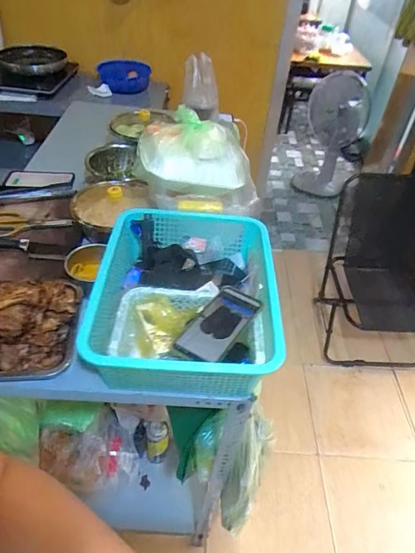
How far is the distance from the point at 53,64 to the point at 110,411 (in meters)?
1.371

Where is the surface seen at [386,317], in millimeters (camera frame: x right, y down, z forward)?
(842, 192, 1914)

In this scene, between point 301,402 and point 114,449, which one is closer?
point 114,449

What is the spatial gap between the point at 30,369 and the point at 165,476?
2.539 feet

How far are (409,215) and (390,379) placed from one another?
76.3 centimetres

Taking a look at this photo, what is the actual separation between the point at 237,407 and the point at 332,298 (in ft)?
4.554

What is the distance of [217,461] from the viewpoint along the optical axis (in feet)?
2.821

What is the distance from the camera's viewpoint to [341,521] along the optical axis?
1.337 m

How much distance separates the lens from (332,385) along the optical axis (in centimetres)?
168.9

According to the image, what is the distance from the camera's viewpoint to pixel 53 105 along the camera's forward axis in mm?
1671

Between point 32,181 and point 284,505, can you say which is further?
point 284,505

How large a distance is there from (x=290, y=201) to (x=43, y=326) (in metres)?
2.370

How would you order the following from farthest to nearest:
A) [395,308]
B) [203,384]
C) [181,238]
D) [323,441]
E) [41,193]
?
[395,308], [323,441], [41,193], [181,238], [203,384]

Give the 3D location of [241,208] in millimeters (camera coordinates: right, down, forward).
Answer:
(71, -143, 855)

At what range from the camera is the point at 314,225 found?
8.579ft

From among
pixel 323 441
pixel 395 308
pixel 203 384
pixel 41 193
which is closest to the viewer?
pixel 203 384

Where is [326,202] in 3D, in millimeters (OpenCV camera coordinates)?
(796, -493, 2713)

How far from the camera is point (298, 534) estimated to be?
1.247m

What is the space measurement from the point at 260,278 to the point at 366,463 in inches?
42.57

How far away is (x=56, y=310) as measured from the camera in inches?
25.59

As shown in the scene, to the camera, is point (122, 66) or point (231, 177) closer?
point (231, 177)

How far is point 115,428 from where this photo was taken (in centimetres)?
123.0

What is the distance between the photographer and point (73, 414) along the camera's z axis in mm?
1196
